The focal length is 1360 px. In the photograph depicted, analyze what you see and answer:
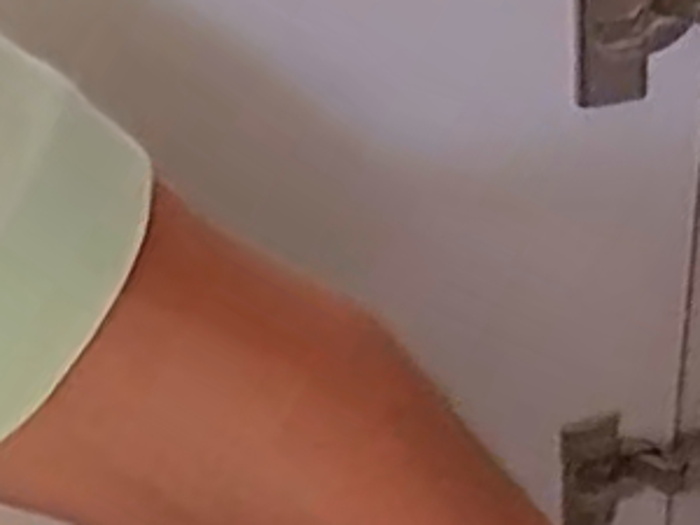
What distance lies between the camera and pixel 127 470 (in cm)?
24.5

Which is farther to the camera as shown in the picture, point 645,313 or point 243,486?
point 645,313

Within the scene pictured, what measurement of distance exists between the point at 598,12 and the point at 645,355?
0.512 feet

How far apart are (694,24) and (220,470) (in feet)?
0.83

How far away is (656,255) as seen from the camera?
1.628 feet

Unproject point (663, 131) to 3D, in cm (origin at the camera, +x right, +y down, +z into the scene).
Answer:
(10.4, -4.3, 44.9)

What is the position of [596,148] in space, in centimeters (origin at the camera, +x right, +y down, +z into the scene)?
(8.5, -3.9, 46.7)

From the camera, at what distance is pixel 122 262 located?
0.24 meters

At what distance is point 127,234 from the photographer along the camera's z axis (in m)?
0.24

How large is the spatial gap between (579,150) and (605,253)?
5.5 centimetres

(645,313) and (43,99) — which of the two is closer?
(43,99)

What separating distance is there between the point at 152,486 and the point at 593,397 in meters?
0.35

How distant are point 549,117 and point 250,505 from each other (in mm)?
255

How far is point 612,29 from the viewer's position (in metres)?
0.44

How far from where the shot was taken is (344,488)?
0.806 feet

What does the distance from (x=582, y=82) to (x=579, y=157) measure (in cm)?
4.1

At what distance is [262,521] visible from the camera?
0.25 meters

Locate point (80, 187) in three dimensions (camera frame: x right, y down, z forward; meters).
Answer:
(-0.047, -0.013, 0.247)

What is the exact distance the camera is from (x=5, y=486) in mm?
248

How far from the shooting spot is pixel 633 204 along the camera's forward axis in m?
0.48
